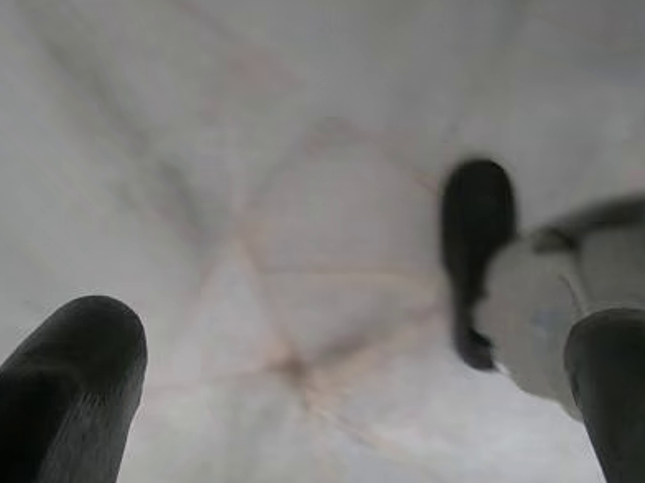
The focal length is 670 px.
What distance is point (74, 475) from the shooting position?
70 millimetres

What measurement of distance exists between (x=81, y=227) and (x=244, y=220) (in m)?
0.150

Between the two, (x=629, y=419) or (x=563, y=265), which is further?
(x=563, y=265)

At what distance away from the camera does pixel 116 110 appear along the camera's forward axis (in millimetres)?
594

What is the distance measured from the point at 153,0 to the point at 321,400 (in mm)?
380

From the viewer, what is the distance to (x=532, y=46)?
0.580 metres

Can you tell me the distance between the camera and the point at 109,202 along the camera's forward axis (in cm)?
60.5

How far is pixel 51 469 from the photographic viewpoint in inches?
2.54

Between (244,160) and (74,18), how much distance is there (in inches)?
7.32

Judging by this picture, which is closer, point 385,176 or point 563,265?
point 563,265

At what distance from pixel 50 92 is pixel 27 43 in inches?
1.75

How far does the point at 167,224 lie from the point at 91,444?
0.545 m

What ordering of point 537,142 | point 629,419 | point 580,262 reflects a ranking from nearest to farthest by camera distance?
point 629,419, point 580,262, point 537,142

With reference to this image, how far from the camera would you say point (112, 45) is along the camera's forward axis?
586mm

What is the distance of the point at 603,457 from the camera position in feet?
0.302

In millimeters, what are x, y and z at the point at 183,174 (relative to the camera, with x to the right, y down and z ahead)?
(-123, -58, 600)

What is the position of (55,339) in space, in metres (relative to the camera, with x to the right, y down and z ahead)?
(-0.034, 0.012, 0.083)

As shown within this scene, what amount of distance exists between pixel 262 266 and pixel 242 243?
0.027 m

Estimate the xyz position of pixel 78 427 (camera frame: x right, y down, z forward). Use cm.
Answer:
(-2.7, 2.0, 7.1)

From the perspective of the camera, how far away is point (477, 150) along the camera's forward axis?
1.943 feet

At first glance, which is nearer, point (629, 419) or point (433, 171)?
point (629, 419)

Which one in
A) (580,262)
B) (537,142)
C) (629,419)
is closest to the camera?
(629,419)

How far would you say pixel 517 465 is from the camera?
623mm
